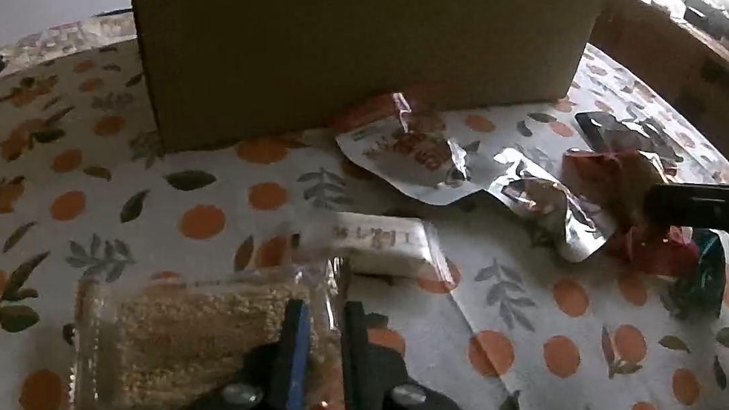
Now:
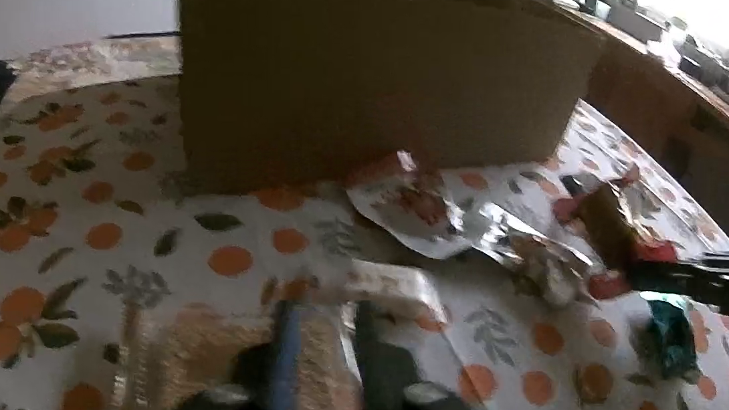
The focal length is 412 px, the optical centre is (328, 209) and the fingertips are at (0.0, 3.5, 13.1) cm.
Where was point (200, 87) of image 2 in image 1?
[164, 32]
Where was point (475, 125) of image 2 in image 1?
[478, 63]
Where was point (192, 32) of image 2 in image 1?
out of view
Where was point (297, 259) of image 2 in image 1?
[278, 216]
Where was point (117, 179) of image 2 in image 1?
[86, 145]
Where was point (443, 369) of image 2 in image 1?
[450, 339]
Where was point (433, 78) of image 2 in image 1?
[427, 6]
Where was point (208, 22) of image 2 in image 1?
out of view
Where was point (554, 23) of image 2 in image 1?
out of view
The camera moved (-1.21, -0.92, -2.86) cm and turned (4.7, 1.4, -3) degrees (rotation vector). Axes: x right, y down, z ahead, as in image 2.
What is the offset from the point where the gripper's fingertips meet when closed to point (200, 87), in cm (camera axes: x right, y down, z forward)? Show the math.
Match in image 1: (164, 32)
Lens distortion: too large to triangulate
Depth: about 19.4 cm
Right of the camera: about -6.4 cm
Down from the camera: about -6.1 cm
From the fingertips = (right, down, depth) - fingertips = (-6.4, -6.1, 19.4) - (0.0, 3.5, 13.1) = (-6.4, -9.6, 6.3) cm
Would the fingertips close on that exact spot? no
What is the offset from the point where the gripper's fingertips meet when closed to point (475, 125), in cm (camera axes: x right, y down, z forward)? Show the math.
Match in image 1: (478, 63)
Lens distortion: too large to triangulate
Depth: about 27.3 cm
Right of the camera: about 10.4 cm
Down from the camera: about -5.9 cm
From the fingertips = (right, down, depth) - fingertips = (10.4, -5.9, 27.3) - (0.0, 3.5, 13.1) = (10.4, -9.4, 14.2) cm
Would the fingertips close on that exact spot? no
